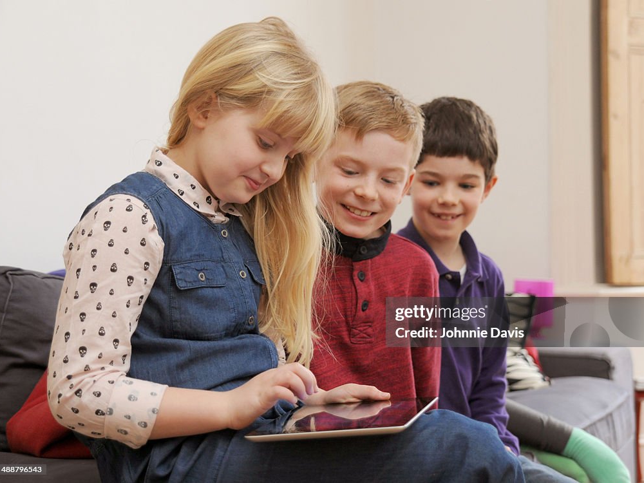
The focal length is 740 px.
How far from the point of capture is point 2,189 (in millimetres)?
1628

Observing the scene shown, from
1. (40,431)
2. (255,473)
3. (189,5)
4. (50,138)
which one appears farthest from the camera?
(189,5)

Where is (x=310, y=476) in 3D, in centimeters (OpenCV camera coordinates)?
(-1, 28, 87)

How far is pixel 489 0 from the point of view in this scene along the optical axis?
12.6 ft

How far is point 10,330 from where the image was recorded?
1382 mm

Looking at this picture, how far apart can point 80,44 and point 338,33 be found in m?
1.84

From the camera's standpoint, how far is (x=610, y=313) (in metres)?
3.71

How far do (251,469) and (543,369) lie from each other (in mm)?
2456

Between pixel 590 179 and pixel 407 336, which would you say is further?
pixel 590 179

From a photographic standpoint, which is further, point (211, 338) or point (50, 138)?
point (50, 138)

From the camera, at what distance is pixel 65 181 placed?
1.82 m

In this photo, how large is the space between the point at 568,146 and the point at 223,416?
3256mm

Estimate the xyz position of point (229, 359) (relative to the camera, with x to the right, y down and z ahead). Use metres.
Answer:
(-0.13, 0.16, 1.01)

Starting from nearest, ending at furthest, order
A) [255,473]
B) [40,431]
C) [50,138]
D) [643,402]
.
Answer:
[255,473] < [40,431] < [50,138] < [643,402]

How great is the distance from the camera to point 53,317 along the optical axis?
1433 mm

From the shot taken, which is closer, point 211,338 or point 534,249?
point 211,338

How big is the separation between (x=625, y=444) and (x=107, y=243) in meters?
2.27

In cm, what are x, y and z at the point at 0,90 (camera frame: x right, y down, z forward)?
(-70, -33, 161)

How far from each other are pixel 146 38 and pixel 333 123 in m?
1.18

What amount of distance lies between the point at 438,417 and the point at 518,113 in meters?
3.14

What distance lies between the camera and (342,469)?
870 mm

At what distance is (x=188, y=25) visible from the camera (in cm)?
232

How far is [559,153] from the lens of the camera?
3755 mm
